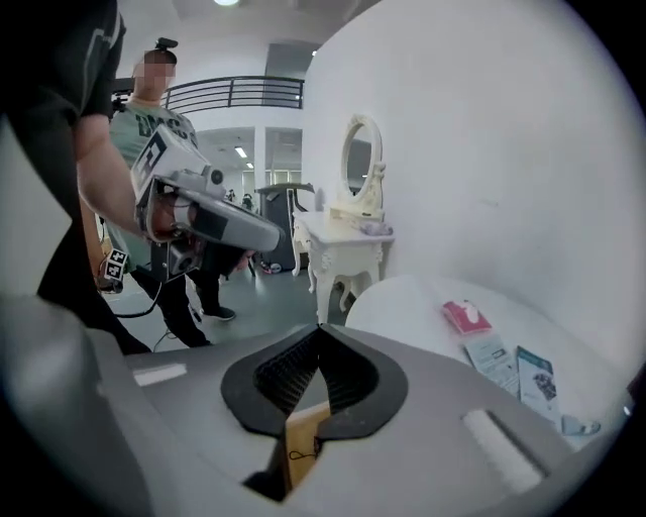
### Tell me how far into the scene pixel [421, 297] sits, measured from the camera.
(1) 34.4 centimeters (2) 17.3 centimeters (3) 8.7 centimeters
1

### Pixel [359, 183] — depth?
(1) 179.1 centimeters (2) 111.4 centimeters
2

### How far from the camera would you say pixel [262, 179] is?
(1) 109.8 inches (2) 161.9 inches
1

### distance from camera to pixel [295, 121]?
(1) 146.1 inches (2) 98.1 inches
2

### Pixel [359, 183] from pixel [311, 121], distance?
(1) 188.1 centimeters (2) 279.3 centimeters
1

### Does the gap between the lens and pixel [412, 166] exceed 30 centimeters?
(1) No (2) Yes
2

